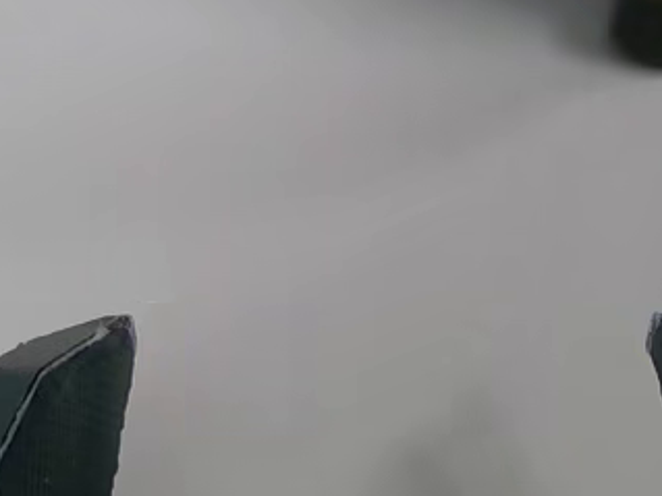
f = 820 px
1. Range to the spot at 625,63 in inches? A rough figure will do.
roughly 9 inches
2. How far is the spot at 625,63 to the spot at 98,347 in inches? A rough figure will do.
roughly 7 inches
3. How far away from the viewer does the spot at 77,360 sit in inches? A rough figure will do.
roughly 3 inches
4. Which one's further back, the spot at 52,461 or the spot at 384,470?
the spot at 384,470
